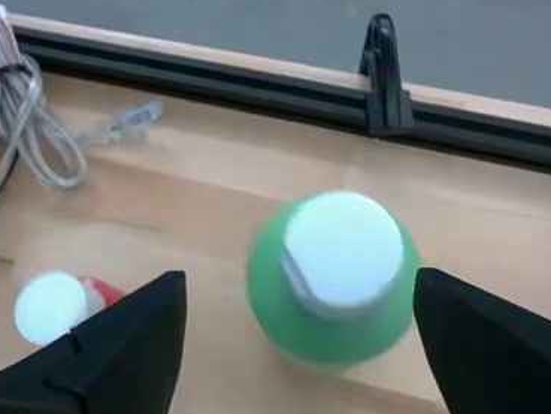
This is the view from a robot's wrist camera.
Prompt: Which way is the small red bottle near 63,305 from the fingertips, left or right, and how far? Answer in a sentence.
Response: Compared with the fingertips, the small red bottle near 63,305 sits off to the side by 0.084 m left.

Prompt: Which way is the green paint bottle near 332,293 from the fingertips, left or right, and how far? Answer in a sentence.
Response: Compared with the fingertips, the green paint bottle near 332,293 sits off to the side by 0.004 m right.

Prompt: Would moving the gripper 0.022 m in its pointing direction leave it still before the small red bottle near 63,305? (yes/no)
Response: yes

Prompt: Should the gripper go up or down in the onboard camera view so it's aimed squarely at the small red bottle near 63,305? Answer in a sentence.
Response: In image space, the end effector points at the small red bottle near 63,305 after moving down.

